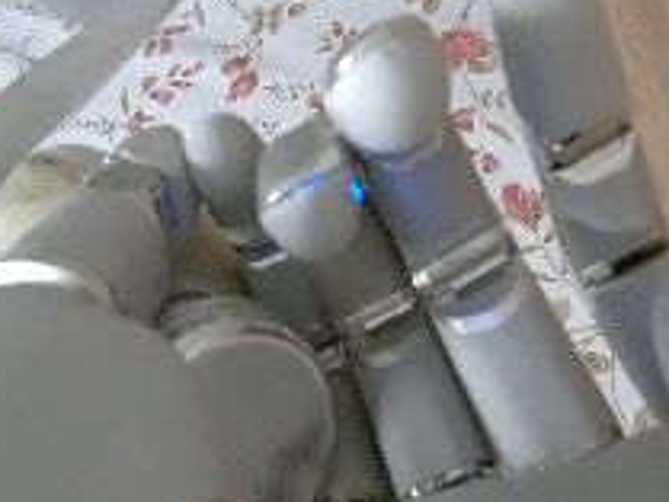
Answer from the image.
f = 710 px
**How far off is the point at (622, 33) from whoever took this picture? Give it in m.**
0.522 m

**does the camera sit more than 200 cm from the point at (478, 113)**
no

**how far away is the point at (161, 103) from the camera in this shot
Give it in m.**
0.744 m

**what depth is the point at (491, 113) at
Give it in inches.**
26.6 in

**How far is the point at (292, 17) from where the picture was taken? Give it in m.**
0.779 m

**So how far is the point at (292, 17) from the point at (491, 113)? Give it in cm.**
24.5 cm

